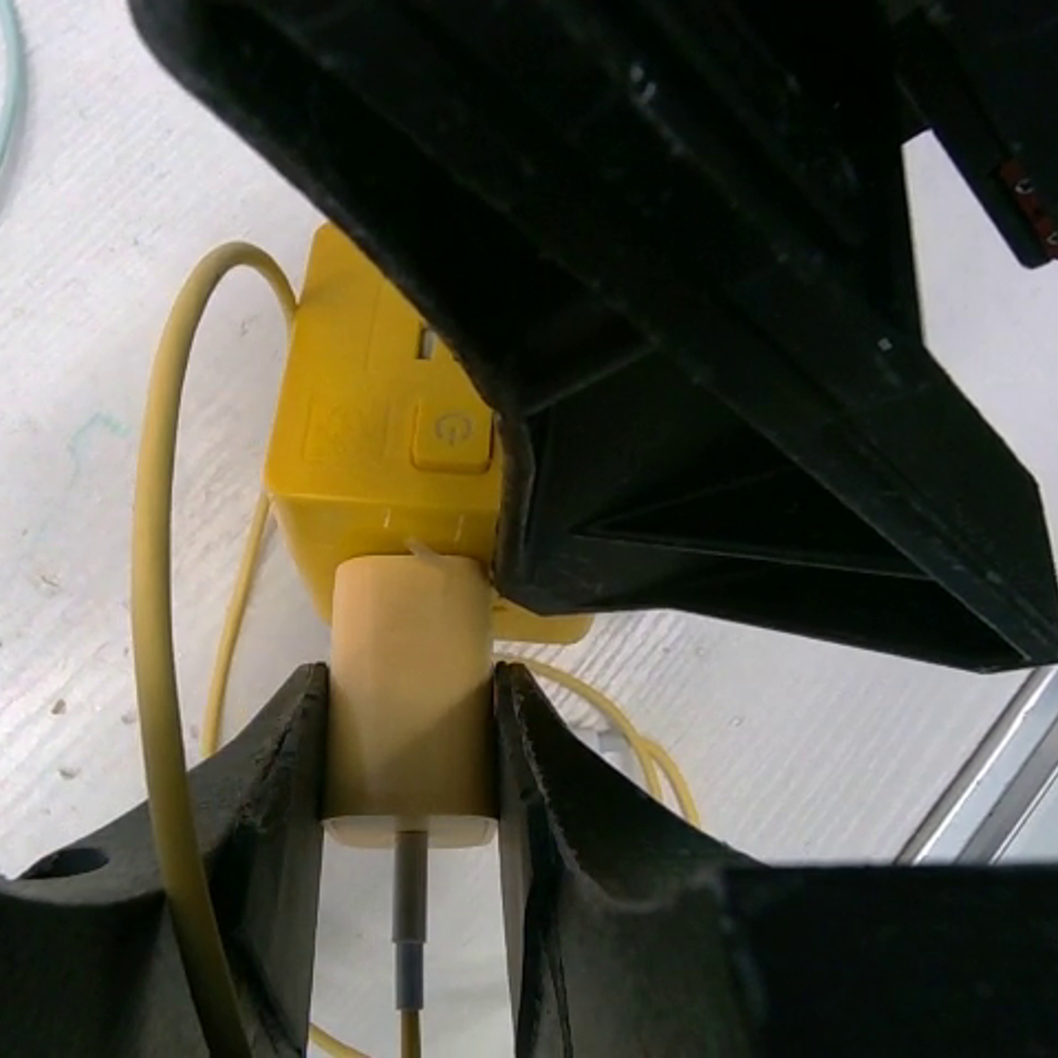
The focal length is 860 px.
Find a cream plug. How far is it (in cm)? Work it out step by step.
Location: (411, 695)
Opposite edges: (408, 556), (408, 829)
Size in the image = 829 - 556 = 273 px
Actual size: about 4.0 cm
Distance = focal length * actual size / size in the image = 860 * 4.0 / 273 = 12.6 cm
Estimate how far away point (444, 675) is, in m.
0.13
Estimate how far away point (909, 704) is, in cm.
23.3
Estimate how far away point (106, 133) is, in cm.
21.3
